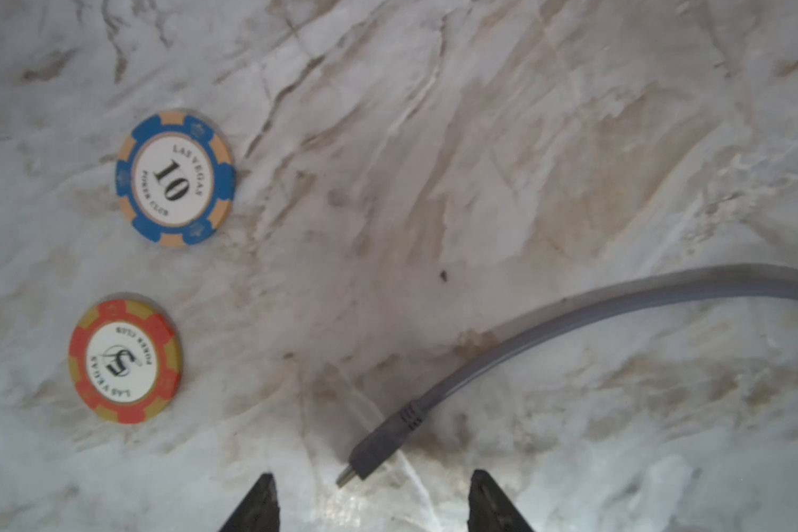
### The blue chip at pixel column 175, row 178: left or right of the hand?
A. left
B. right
A.

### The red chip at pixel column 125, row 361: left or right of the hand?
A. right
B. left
B.

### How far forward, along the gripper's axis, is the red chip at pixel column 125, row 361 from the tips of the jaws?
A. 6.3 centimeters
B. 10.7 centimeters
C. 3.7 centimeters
C.

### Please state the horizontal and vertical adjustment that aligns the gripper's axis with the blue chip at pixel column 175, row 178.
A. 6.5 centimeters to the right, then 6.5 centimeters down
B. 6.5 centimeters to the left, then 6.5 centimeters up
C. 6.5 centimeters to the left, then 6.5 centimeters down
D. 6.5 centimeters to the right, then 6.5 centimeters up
B.

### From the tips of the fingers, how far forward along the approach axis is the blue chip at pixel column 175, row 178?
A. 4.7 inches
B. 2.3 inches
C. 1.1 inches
B.

